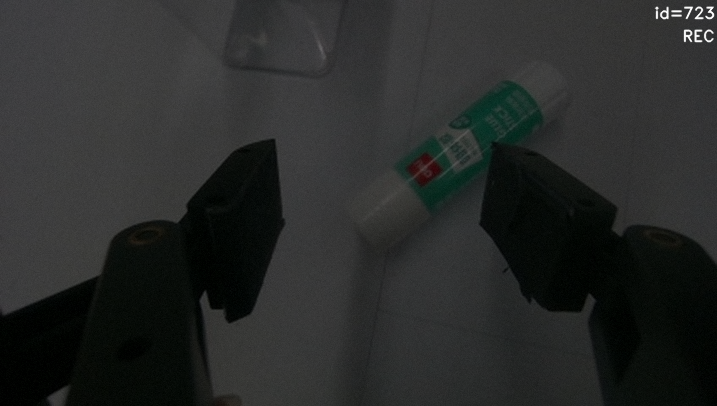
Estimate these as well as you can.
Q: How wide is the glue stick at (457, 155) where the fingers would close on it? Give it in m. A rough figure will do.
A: 0.02 m
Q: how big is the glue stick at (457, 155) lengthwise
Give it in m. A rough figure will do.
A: 0.10 m
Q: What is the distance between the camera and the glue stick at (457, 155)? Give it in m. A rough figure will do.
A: 0.14 m
